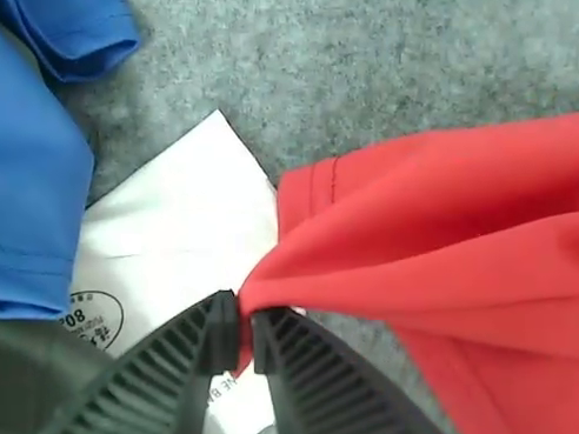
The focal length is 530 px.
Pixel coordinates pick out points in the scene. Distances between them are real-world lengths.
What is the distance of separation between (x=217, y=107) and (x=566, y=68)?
11.7 centimetres

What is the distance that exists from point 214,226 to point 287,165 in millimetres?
33

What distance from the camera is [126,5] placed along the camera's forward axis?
0.566ft

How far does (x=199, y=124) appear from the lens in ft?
0.586

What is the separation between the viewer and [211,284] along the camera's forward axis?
6.63 inches

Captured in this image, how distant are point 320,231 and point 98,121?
0.089m

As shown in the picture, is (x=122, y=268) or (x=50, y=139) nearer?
(x=50, y=139)

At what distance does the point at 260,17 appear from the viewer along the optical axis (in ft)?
0.579

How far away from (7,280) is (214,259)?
6.5 centimetres

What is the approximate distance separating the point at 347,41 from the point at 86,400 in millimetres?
137

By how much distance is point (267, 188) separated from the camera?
0.556ft

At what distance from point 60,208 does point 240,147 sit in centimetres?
5.9

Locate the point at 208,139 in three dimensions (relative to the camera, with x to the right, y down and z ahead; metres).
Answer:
(-0.026, -0.025, 0.170)

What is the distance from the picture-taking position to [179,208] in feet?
0.554

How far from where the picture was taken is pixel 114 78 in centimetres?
17.7

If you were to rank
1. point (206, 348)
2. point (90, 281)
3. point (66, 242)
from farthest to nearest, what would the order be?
point (90, 281), point (66, 242), point (206, 348)

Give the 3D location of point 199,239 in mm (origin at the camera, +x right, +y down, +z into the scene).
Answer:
(-29, 7, 168)

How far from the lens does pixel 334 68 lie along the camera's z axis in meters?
0.178

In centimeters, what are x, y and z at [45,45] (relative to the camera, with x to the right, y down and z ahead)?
(-7.3, -5.2, 15.8)

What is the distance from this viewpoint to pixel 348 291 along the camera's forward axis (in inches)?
5.36

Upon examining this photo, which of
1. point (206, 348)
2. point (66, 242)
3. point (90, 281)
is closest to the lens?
point (206, 348)

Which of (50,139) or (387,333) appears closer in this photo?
(50,139)
